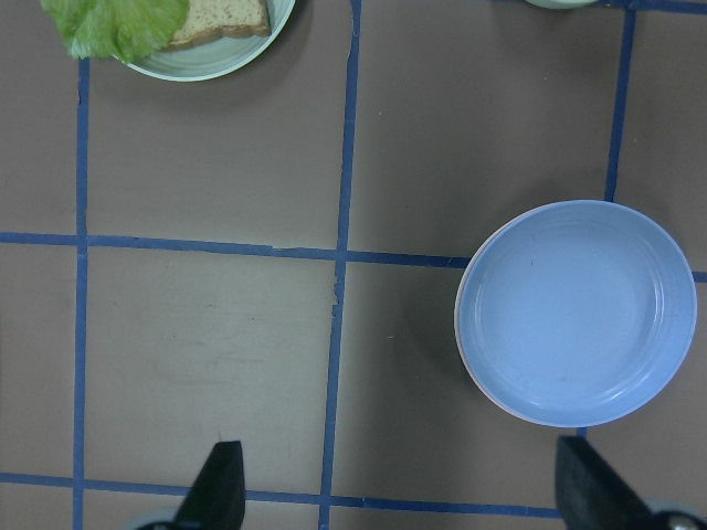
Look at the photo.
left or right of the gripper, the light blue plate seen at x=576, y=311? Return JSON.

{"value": "right"}

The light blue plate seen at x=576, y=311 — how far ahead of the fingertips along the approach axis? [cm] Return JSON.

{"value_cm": 31.9}

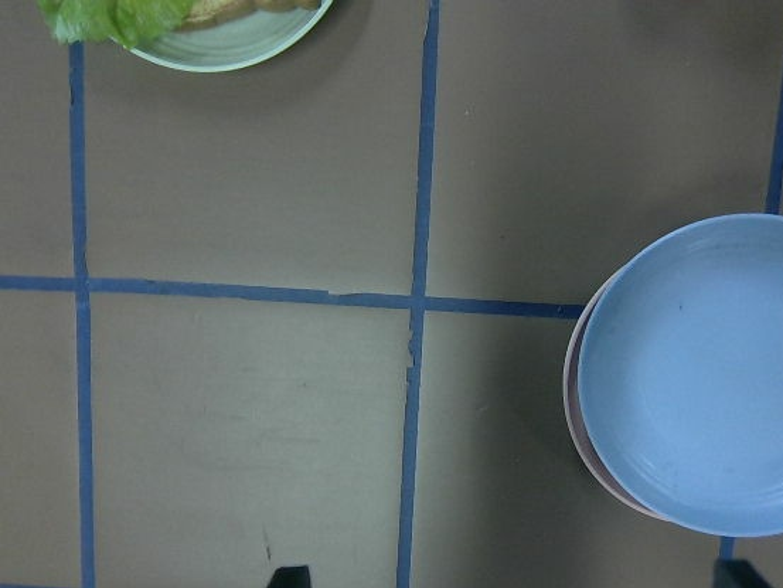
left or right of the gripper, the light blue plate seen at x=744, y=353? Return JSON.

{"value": "right"}

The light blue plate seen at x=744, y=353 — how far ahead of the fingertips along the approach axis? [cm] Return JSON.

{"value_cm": 31.1}

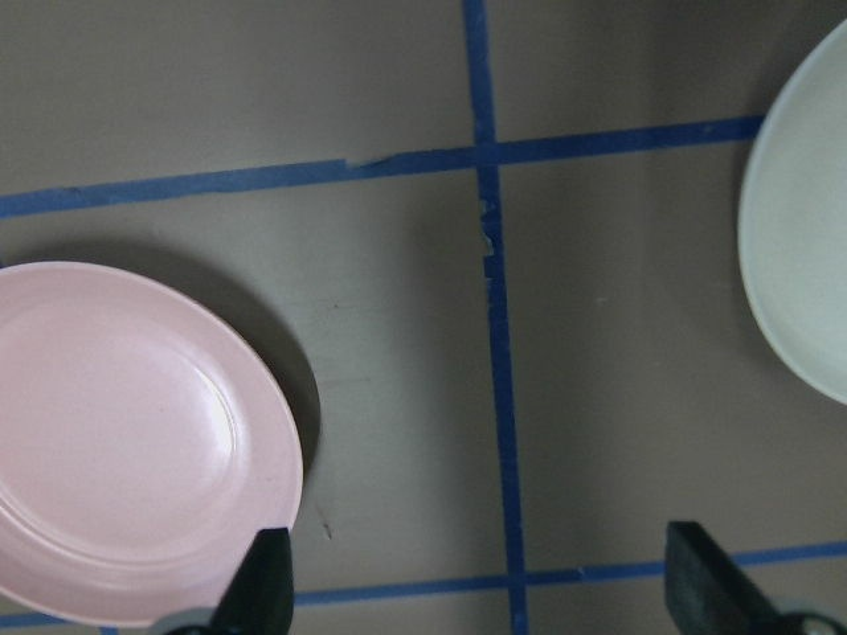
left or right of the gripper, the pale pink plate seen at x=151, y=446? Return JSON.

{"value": "left"}

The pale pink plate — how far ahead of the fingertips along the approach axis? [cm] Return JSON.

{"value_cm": 15.9}

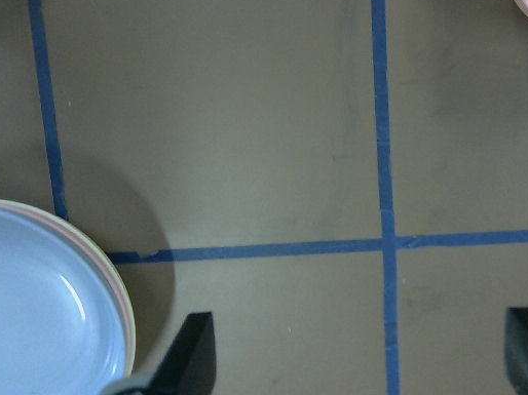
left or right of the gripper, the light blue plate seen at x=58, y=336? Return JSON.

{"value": "left"}

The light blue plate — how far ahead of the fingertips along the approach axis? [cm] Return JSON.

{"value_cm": 19.7}

